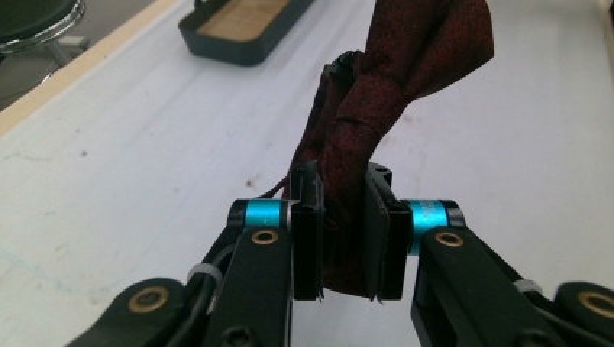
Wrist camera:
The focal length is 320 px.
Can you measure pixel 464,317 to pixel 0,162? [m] 0.369 m
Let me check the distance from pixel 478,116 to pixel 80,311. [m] 0.330 m
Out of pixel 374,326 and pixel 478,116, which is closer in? pixel 374,326
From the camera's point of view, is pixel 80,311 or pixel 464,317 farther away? pixel 80,311
